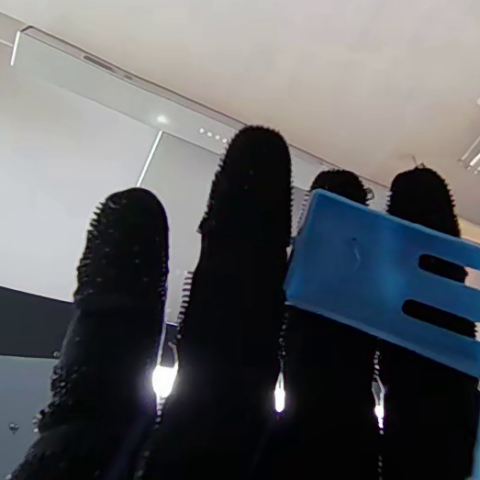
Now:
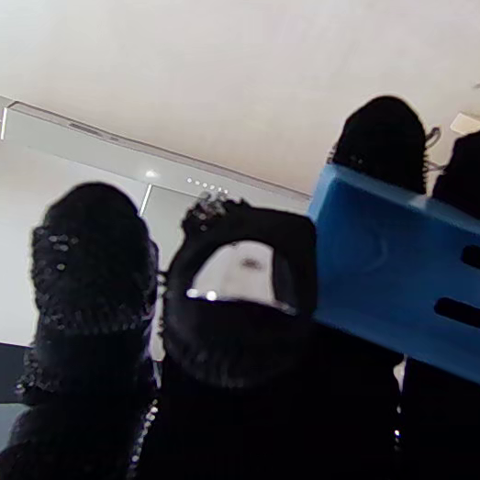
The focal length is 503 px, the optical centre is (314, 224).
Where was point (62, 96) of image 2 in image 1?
[79, 27]
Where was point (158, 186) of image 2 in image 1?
[168, 133]
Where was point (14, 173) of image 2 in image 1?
[21, 104]
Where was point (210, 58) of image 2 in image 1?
[237, 1]
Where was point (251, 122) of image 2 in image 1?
[272, 76]
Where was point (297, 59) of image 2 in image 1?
[327, 11]
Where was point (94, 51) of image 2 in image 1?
out of view
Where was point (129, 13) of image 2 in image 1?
out of view
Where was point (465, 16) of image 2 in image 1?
out of view
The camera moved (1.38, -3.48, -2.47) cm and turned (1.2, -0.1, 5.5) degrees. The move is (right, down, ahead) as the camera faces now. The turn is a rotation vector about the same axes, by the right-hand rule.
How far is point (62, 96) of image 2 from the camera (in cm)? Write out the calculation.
In image 1: (79, 27)
Lens distortion: small
With the camera's turn undone = (79, 27) rotated by (-1.2, 0.1, -5.5) degrees = (65, 62)
Shift in y = 62 - 96 = -34 px
Pixels from centre = 62 - 224 = -162 px
Depth = (focal length * move down - pixels from centre * move ahead) / shift = (503 * (-3.48) - (-162) * (-2.47)) / (-34) = (-1750.44 - 400.14) / (-34) = -2150.58 / (-34) = 63.3 cm
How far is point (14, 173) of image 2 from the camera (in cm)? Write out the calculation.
In image 1: (21, 104)
Lens distortion: small
With the camera's turn undone = (21, 104) rotated by (-1.2, 0.1, -5.5) degrees = (14, 144)
Shift in y = 144 - 173 = -29 px
Pixels from centre = 144 - 224 = -80 px
Depth = (focal length * move down - pixels from centre * move ahead) / shift = (503 * (-3.48) - (-80) * (-2.47)) / (-29) = (-1750.44 - 197.6) / (-29) = -1948.04 / (-29) = 67.2 cm
